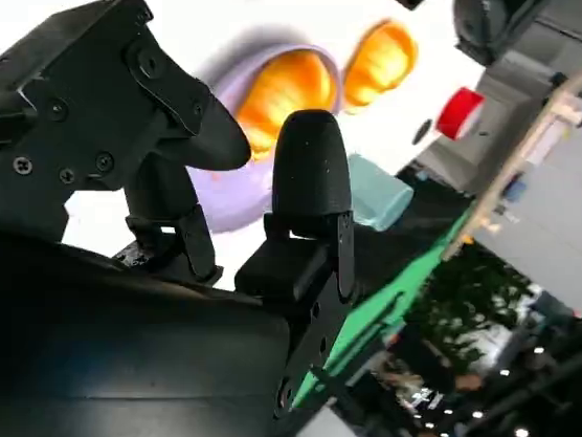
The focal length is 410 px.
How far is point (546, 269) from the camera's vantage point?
2.297 m

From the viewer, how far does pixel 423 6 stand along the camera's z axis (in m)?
0.471

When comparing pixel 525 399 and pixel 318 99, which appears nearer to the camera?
pixel 318 99

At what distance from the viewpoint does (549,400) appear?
13.286 ft

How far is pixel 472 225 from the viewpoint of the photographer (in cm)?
215.8

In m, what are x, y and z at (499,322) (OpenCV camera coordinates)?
(1.887, 0.939, 3.641)

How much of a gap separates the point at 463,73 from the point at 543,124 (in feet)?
4.320

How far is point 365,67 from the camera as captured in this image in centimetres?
42.7

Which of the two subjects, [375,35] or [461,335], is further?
[461,335]

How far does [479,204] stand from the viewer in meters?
1.975

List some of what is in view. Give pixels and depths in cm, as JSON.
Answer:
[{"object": "plate", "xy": [223, 197], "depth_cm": 39.5}, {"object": "mug", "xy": [378, 192], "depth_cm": 57.4}]

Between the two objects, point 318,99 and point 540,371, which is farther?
point 540,371

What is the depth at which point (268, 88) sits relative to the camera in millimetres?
336

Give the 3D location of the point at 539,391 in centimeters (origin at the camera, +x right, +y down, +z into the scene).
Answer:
(254.7, 177.5, 409.0)

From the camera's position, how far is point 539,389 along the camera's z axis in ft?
13.365

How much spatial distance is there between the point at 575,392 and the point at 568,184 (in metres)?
3.084

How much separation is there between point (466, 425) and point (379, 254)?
4101 mm

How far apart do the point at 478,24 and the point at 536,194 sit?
228.1cm
